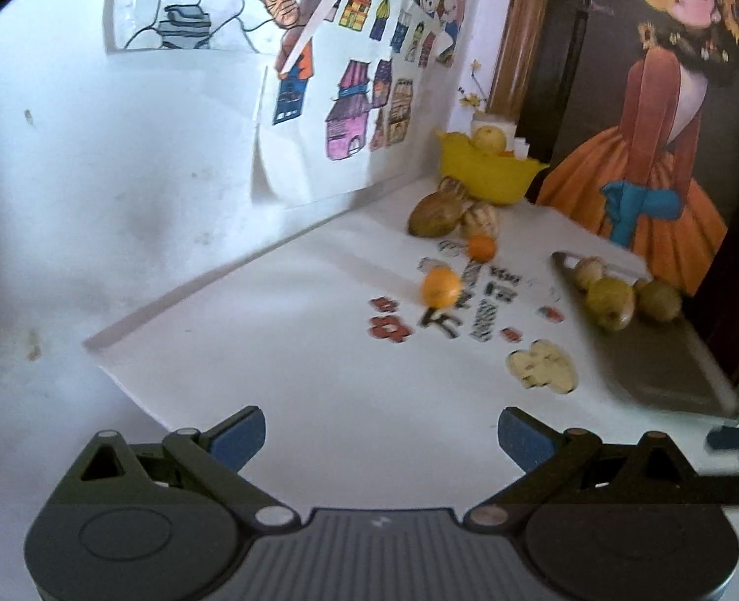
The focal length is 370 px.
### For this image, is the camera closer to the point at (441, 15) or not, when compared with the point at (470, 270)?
nope

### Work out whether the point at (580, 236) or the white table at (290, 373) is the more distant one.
The point at (580, 236) lies farther out.

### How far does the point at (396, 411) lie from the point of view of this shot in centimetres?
Estimated at 20.0 centimeters.

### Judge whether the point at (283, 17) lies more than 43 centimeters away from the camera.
nope

